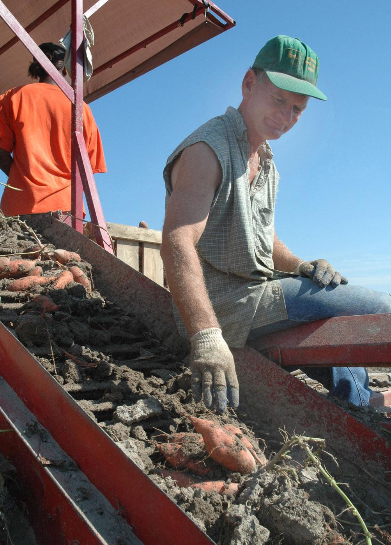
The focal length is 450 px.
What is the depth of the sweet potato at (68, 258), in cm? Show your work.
Edges: (53, 253), (81, 260)
True span ≈ 18.2 cm
Span in the image = √((81 - 53)² + (260 - 253)²) = 29 px
Distance from the camera = focal length · true span / span in the image = 450 · 18.2 / 29 = 282.4 cm
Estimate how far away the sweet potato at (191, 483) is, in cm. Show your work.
Edges: (158, 473), (239, 489)
True span ≈ 25.7 cm
Span in the image = √((239 - 158)² + (489 - 473)²) = 83 px
Distance from the camera = focal length · true span / span in the image = 450 · 25.7 / 83 = 139.3 cm
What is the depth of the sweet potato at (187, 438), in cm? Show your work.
Edges: (167, 437), (202, 438)
True span ≈ 12.2 cm
Span in the image = √((202 - 167)² + (438 - 437)²) = 35 px
Distance from the camera = focal length · true span / span in the image = 450 · 12.2 / 35 = 156.9 cm
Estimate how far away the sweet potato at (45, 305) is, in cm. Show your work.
Edges: (35, 296), (54, 312)
True span ≈ 12.6 cm
Span in the image = √((54 - 35)² + (312 - 296)²) = 25 px
Distance from the camera = focal length · true span / span in the image = 450 · 12.6 / 25 = 226.8 cm
